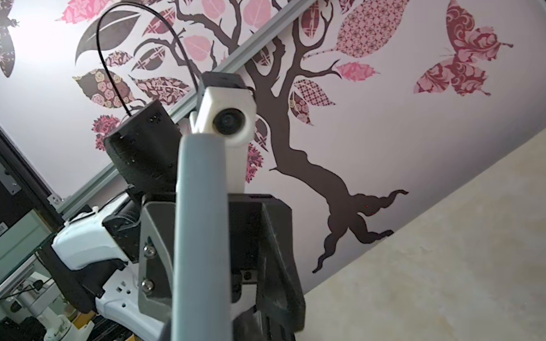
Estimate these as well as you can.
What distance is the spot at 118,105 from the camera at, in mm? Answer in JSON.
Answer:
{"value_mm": 747}
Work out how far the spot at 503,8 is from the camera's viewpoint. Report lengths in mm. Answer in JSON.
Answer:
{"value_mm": 768}
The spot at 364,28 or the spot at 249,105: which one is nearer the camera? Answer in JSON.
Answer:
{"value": "spot at 249,105"}
